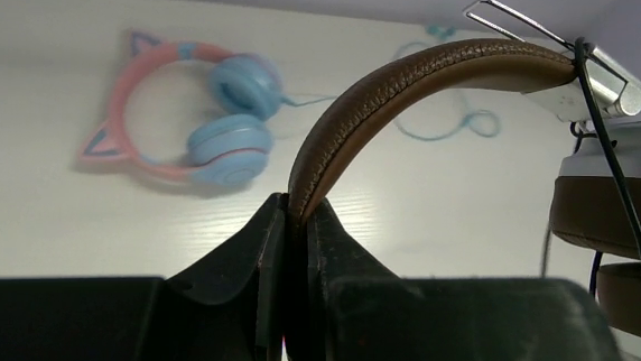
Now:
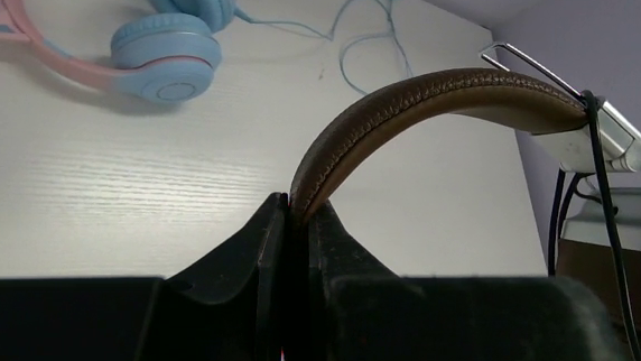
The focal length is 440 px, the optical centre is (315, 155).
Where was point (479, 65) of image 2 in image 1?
hidden
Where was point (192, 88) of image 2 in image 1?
[250, 171]
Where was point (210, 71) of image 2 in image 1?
[263, 155]
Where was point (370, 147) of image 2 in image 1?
moved
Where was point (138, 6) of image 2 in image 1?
[208, 108]
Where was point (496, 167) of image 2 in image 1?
hidden
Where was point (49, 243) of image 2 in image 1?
hidden
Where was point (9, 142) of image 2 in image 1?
[125, 234]
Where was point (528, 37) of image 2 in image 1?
[609, 41]
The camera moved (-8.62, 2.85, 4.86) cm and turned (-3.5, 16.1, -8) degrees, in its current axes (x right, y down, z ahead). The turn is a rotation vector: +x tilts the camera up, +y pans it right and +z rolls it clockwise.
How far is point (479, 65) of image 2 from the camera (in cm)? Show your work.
In image 1: hidden, so can't triangulate
Depth by eye ≈ 79.0 cm
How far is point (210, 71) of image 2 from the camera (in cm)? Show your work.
In image 1: (263, 155)
Lens distortion: small
Without the rotation = (263, 155) rotated by (3.5, -16.1, 8) degrees = (132, 110)
Parallax in x = 132 − 210 = -78 px
Pixels from centre = 132 − 315 = -183 px
Depth = (focal length × move right − pixels from centre × move ahead) / parallax = (440 × (-8.62) − (-183) × 4.86) / (-78) = (-3792.8 − (-889.38)) / (-78) = -2903.42 / (-78) = 37.2 cm
